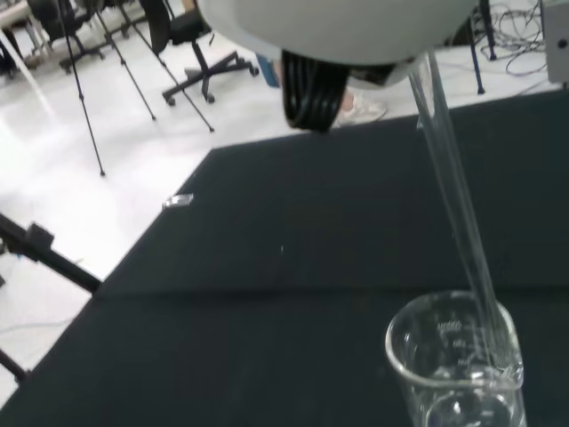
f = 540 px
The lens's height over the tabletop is 12.8 inches.
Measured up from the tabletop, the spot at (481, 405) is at 2.0 inches.
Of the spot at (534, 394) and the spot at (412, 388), the spot at (412, 388) is higher.
